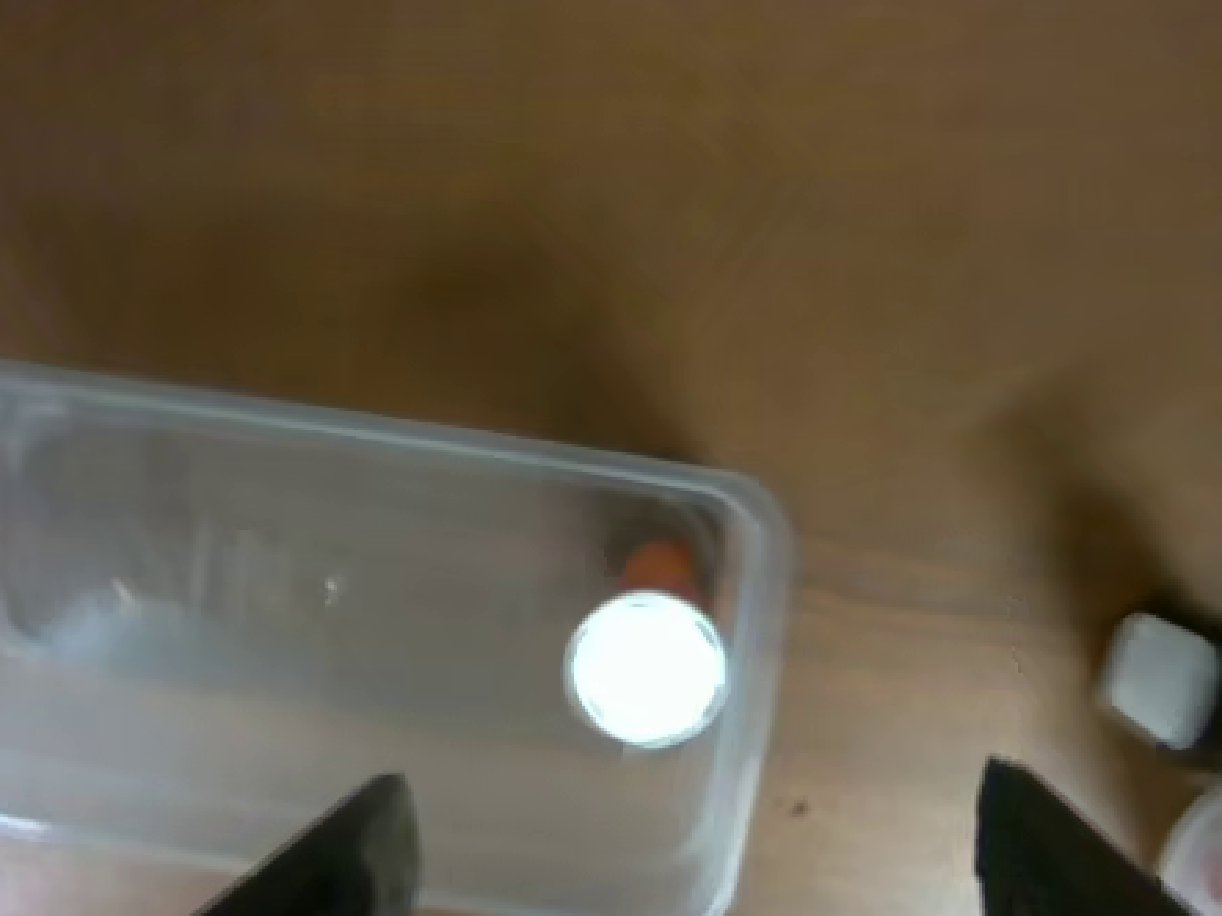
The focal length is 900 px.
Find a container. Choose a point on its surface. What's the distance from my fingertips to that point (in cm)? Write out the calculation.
Where the fingertips would meet: at (660, 822), depth: about 9.5 cm
Container: at (177, 605), depth: about 35.6 cm
Forward = object depth - fingertip depth = 35.6 - 9.5 = 26.1 cm
Right of the fingertips: about -19.3 cm
Down from the fingertips: about 1.0 cm
Total distance = sqrt(forward^2 + right^2 + down^2) = sqrt(26.1^2 + (-19.3)^2 + 1.0^2) = 32.5 cm
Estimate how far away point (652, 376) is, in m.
0.339
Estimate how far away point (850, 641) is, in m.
0.341
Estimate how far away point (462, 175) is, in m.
0.338
